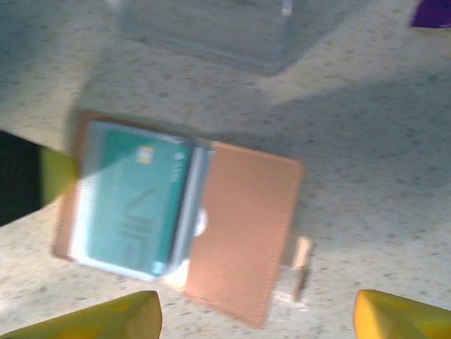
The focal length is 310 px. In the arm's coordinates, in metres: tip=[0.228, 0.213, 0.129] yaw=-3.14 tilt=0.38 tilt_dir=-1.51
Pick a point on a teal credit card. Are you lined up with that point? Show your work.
Teal credit card: pixel (140, 169)
Spot straight below the gripper: (259, 234)
Error right in the picture ≈ -0.076 m
Error up in the picture ≈ 0.041 m
Picture right, in the arm's axes = (cos(yaw), sin(yaw)) = (cos(-3.14), sin(-3.14)) = (-1.000, -0.002)
Picture up, in the arm's axes = (-sin(yaw), cos(yaw)) = (0.002, -1.000)
Move = error right · picture right + error up · picture up = -0.076 · (-1.000, -0.002) + 0.041 · (0.002, -1.000) = (0.076, -0.041) m
Goal = tip + move = (0.228, 0.213) + (0.076, -0.041) = (0.304, 0.172) m
Distance to move = √(0.076² + (-0.041)²) = 0.086 m
Lined up (within 0.02 m)? 0.086 ≥ 0.02, so no
